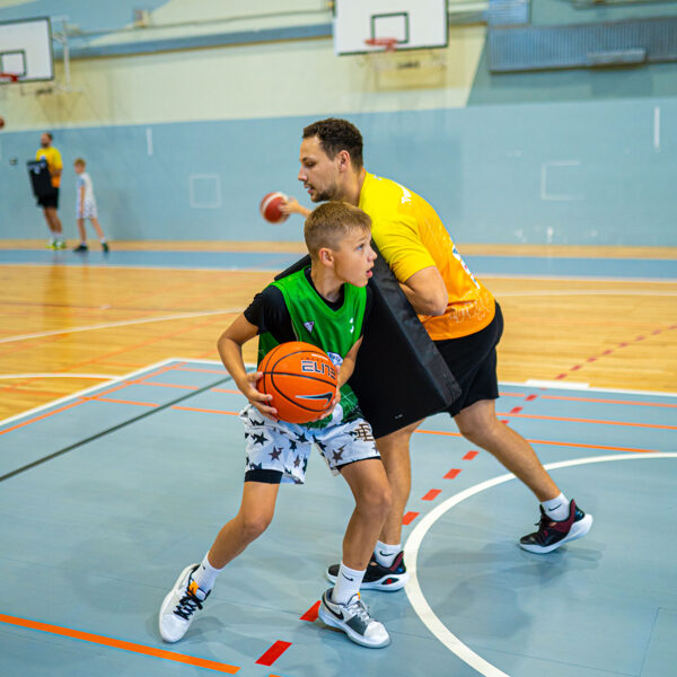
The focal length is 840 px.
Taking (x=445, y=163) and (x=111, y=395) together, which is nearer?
(x=111, y=395)

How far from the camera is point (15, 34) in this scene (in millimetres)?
15688

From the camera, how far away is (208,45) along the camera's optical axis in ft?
49.5

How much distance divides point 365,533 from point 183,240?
13967 mm

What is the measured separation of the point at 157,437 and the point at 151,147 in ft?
39.6

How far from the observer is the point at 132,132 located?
15.9 metres

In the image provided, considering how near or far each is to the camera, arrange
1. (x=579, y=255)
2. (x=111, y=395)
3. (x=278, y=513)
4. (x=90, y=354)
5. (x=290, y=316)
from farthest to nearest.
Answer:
(x=579, y=255)
(x=90, y=354)
(x=111, y=395)
(x=278, y=513)
(x=290, y=316)

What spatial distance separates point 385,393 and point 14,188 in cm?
1602

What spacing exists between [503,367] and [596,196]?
7.82 meters

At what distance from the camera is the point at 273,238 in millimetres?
15359

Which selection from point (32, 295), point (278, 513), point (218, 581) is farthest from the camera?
point (32, 295)

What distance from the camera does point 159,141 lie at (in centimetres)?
1575

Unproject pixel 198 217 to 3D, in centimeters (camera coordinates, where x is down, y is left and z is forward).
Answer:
(-229, 265, 1580)

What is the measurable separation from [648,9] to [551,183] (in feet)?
9.28

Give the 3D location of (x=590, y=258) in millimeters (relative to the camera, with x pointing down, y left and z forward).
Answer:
(-1155, -3663, 12172)

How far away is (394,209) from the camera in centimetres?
278

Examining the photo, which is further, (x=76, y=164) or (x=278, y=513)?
(x=76, y=164)

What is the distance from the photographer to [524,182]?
13.5m

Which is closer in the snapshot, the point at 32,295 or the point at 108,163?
the point at 32,295

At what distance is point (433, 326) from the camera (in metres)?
3.00

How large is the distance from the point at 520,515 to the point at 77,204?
520 inches

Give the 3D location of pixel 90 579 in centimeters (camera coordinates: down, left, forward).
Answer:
(89, 92, 310)

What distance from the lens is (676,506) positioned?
142 inches
